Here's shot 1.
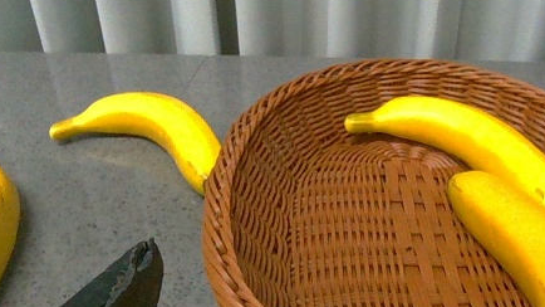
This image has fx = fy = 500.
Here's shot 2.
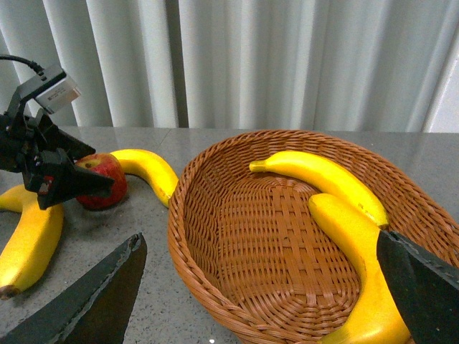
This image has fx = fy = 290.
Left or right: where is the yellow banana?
left
